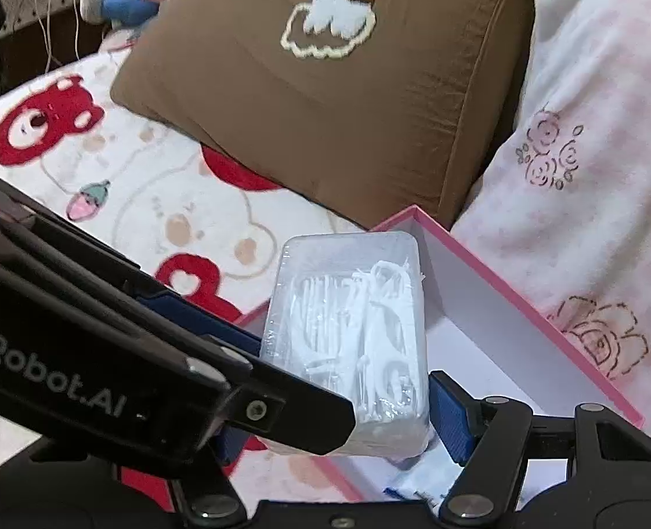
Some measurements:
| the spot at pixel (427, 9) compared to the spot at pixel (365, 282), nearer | The spot at pixel (365, 282) |
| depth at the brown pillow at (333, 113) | 44 centimetres |
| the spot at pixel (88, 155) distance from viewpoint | 59 centimetres |
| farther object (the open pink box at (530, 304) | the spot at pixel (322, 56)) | The spot at pixel (322, 56) |
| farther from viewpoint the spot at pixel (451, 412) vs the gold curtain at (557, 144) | Can't see any gold curtain |
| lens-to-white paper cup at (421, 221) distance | White paper cup not visible |
